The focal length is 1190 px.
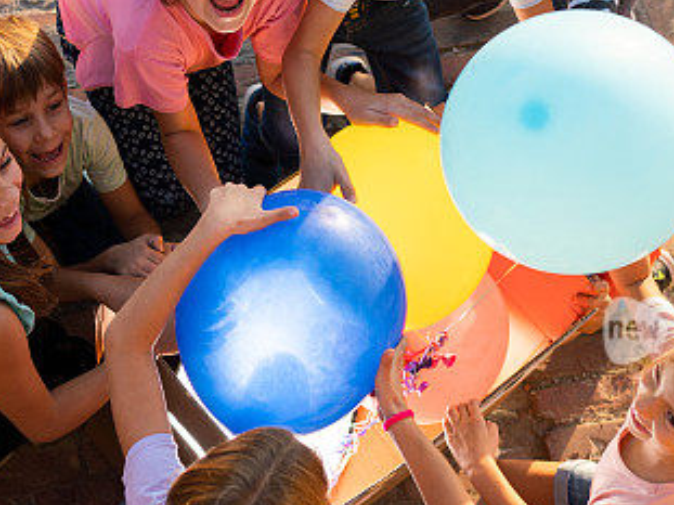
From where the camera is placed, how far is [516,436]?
136 inches

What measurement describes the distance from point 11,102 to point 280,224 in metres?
0.77

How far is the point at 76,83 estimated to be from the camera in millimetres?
3212

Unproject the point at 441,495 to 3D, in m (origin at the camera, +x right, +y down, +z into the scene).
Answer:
(0.21, 0.48, 2.38)

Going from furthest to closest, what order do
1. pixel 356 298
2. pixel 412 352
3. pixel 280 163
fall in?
1. pixel 280 163
2. pixel 412 352
3. pixel 356 298

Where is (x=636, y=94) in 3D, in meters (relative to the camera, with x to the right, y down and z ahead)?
(0.54, -0.28, 2.25)

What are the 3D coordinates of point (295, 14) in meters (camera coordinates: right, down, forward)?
(-0.11, -0.58, 2.96)

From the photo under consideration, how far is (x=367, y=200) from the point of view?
263cm

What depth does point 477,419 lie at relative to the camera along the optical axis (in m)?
2.67

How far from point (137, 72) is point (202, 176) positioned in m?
0.31

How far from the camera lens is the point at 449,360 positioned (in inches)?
105

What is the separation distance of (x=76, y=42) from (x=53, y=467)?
113cm

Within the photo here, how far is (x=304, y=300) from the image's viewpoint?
86.4 inches

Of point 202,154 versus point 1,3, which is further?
point 1,3

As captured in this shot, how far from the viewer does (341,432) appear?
2.59 metres

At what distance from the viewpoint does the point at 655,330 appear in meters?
3.21

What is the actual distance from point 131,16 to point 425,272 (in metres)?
0.89

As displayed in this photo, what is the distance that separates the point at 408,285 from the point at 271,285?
478 mm

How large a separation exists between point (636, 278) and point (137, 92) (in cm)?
131

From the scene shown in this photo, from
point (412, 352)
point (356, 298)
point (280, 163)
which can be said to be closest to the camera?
point (356, 298)

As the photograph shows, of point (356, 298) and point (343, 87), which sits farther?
point (343, 87)

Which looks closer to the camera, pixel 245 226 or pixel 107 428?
pixel 245 226

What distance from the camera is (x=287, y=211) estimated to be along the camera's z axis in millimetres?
2262
